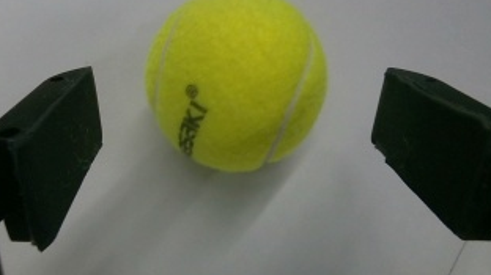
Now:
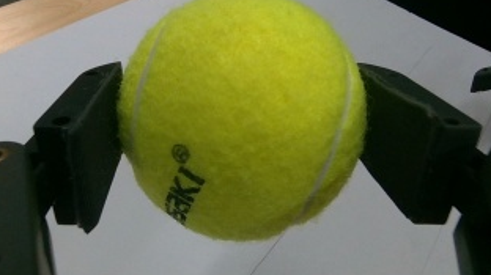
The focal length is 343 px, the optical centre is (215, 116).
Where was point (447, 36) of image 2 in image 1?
out of view
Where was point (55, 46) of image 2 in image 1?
out of view
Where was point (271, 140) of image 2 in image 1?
moved
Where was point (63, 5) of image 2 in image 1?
out of view
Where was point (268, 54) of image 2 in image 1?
moved
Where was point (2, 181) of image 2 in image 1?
on the gripper
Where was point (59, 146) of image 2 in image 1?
on the gripper
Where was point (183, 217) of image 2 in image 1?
on the gripper
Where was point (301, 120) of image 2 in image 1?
moved
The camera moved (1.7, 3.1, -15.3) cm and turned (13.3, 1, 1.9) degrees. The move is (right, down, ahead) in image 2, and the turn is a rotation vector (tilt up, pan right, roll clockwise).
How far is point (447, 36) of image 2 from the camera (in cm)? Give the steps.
Same point in image 1: out of view, so can't triangulate
Depth by eye: about 46.7 cm
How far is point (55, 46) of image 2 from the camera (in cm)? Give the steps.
Same point in image 1: out of view, so can't triangulate
Depth by eye: about 34.4 cm
